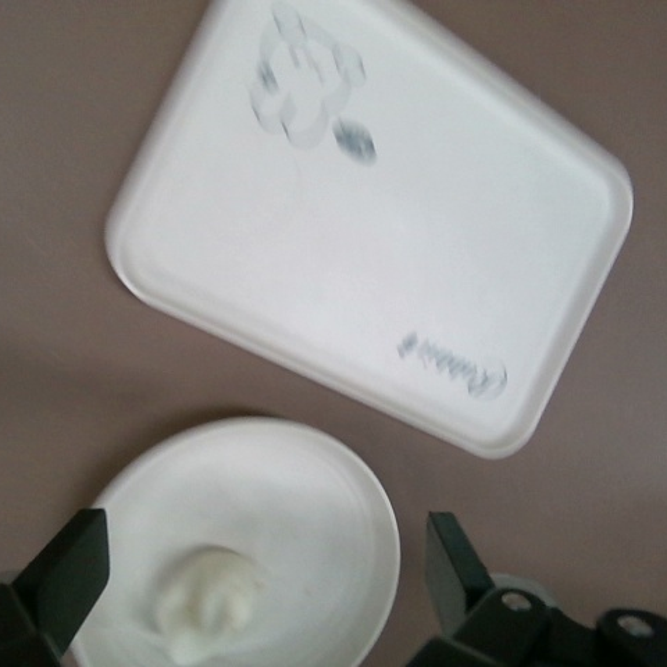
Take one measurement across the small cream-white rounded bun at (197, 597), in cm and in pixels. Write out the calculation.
Actual size ~ 5.7 cm
Opposite edges: (170, 574), (239, 634)
Size in pixels = sqrt((239 - 170)**2 + (634 - 574)**2) = 91 px
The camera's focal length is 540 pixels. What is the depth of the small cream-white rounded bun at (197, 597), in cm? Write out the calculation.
Depth = focal length * actual size / size in pixels = 540 * 5.7 / 91 = 33.8 cm
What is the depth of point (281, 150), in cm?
30.8
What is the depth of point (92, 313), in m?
0.293
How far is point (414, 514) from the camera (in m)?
0.365
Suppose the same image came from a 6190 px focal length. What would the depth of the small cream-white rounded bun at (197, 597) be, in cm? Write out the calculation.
Depth = focal length * actual size / size in pixels = 6190 * 5.7 / 91 = 387.7 cm
